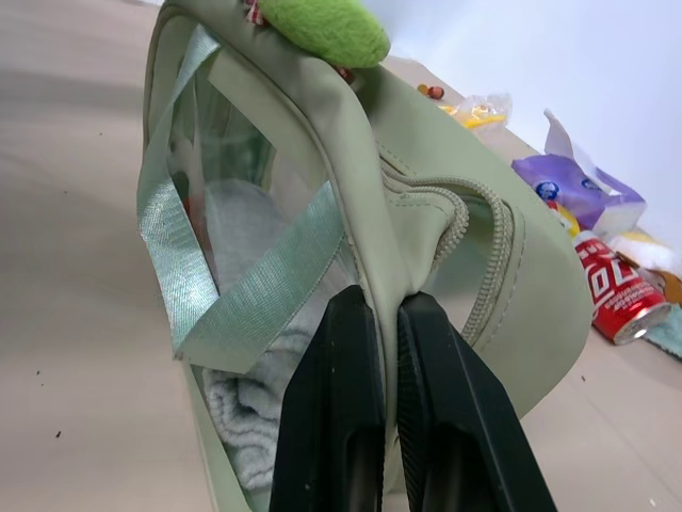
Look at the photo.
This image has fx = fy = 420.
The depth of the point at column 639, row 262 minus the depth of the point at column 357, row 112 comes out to 27.1 cm.
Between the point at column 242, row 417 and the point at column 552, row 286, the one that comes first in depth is the point at column 552, row 286.
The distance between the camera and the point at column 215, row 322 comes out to 12.9 cm.
